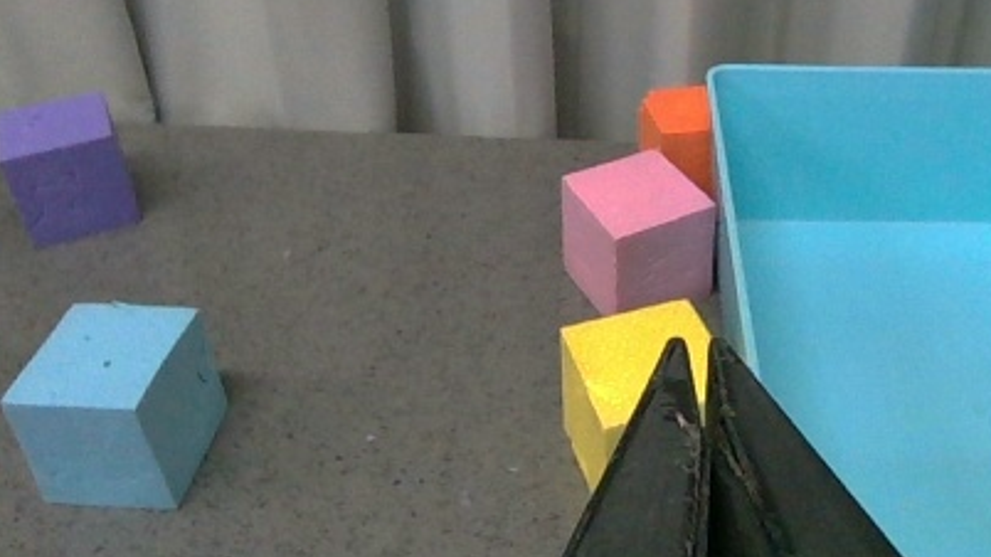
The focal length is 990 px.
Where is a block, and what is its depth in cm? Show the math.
Position in the image: (114, 410)
Edge pixels: (3, 399), (225, 411)
Size in pixels = sqrt((225 - 3)^2 + (411 - 399)^2) = 222 px
Physical size: about 9.3 cm
Distance from the camera = focal length * physical size / size in pixels = 990 * 9.3 / 222 = 41.5 cm
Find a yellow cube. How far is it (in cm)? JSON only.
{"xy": [607, 353], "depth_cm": 40.6}
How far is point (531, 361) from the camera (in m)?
0.491
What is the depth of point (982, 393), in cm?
46.9
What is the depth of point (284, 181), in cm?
63.1
